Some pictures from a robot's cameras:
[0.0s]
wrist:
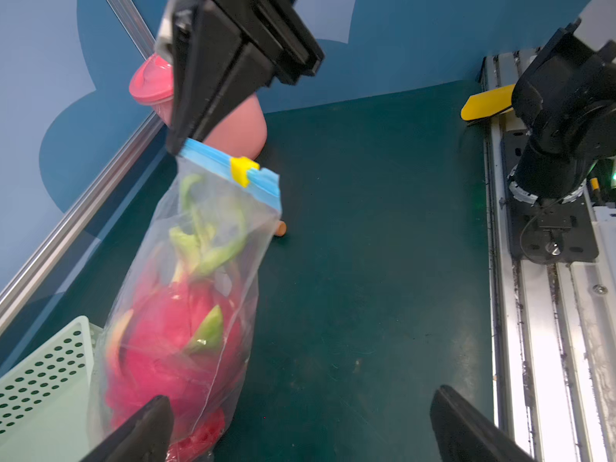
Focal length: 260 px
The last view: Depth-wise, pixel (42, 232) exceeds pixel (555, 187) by 184 millimetres.
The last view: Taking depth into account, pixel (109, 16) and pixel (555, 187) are 835 millimetres apart.
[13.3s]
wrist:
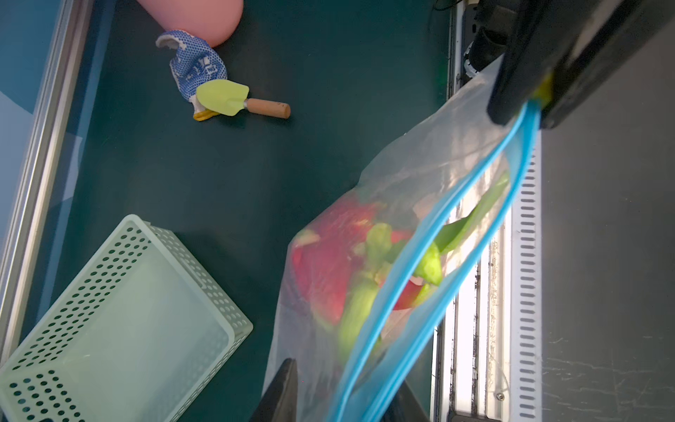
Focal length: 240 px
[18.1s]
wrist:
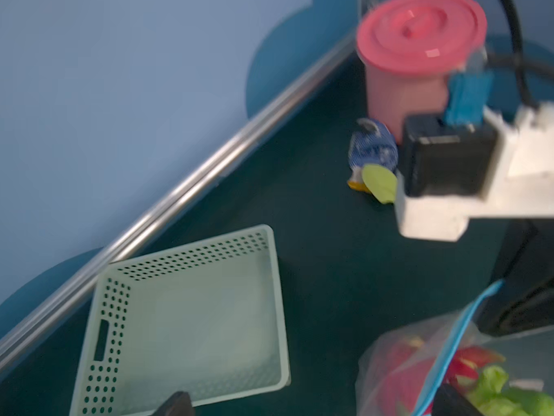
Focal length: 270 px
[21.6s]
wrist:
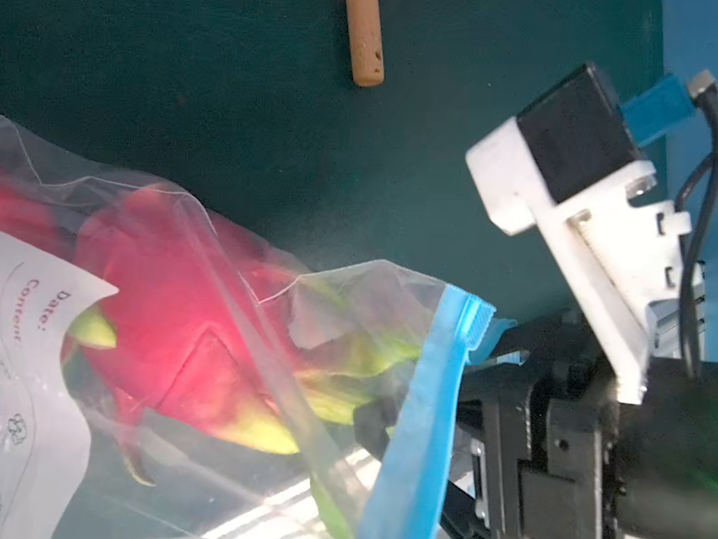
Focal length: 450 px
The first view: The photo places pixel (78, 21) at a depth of 514 millimetres.
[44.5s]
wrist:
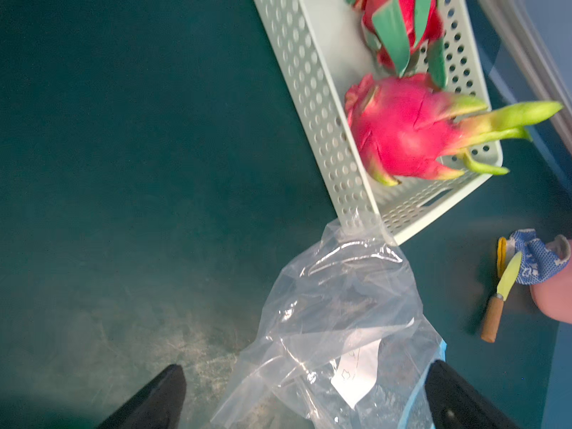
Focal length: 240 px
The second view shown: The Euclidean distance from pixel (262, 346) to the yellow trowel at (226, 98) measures 410 millimetres.
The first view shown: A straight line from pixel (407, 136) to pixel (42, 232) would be 690 millimetres long.
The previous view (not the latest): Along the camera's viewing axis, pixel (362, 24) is 322 millimetres out.
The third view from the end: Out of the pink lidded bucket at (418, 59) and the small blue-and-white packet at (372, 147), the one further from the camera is the small blue-and-white packet.
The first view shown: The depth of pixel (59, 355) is 317 millimetres.
